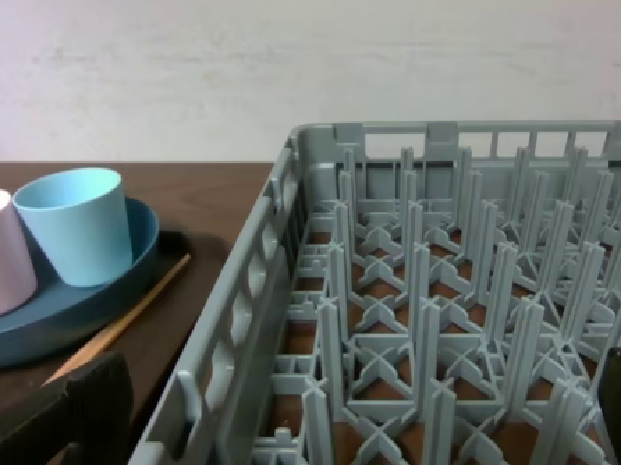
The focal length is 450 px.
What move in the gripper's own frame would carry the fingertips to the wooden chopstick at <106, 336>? Left: 19.5 cm; down: 14.1 cm; forward: 19.3 cm
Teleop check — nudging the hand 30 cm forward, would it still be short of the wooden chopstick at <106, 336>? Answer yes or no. No
